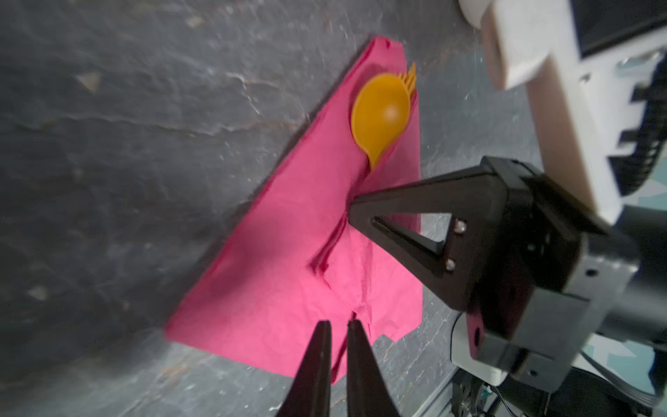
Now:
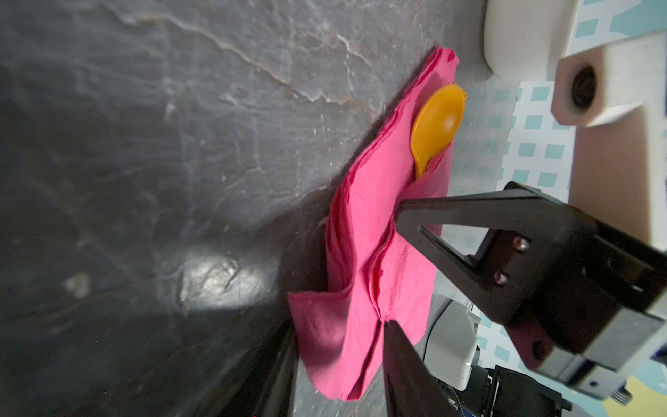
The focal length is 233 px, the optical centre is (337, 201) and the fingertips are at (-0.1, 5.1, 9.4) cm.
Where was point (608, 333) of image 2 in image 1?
[526, 319]
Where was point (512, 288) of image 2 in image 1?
[461, 274]
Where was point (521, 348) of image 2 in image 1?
[469, 336]
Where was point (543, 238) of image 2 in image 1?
[477, 218]
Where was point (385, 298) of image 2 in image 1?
[352, 290]
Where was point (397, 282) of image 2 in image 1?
[366, 274]
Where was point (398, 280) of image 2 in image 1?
[368, 272]
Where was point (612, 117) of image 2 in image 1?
[525, 74]
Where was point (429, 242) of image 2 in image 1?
[381, 233]
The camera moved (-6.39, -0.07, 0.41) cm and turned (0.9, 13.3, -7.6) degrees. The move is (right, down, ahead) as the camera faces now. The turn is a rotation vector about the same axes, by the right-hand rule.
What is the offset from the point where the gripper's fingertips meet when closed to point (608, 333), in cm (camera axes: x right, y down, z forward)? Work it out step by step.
In image 1: (526, 319)
Lens distortion: small
Without the rotation = (526, 319) rotated by (-0.9, -13.3, 7.6) degrees = (436, 325)
Disparity in x = 436 − 608 = -172 px
Pixels from centre = 436 − 337 = 99 px
Depth = (focal length × move right − pixels from centre × move ahead) ÷ disparity = (233 × (-6.39) − 99 × 0.41) ÷ (-172) = (-1488.87 − 40.59) ÷ (-172) = -1529.46 ÷ (-172) = 8.9 cm
Right of the camera ≈ 10.3 cm
Down from the camera ≈ 4.7 cm
Offset = (right, down, depth) − fingertips = (10.3, 4.7, 8.9) − (-0.1, 5.1, 9.4) = (10.4, -0.4, -0.5) cm
Between the fingers? no
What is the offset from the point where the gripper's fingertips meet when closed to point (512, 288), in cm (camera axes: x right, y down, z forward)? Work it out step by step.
In image 1: (461, 274)
Lens distortion: small
Without the rotation = (461, 274) rotated by (-0.9, -13.3, 7.6) degrees = (389, 283)
Disparity in x = 389 − 512 = -123 px
Pixels from centre = 389 − 337 = 52 px
Depth = (focal length × move right − pixels from centre × move ahead) ÷ disparity = (233 × (-6.39) − 52 × 0.41) ÷ (-123) = (-1488.87 − 21.32) ÷ (-123) = -1510.19 ÷ (-123) = 12.3 cm
Right of the camera ≈ 9.2 cm
Down from the camera ≈ 4.3 cm
Offset = (right, down, depth) − fingertips = (9.2, 4.3, 12.3) − (-0.1, 5.1, 9.4) = (9.3, -0.8, 2.9) cm
Between the fingers? no
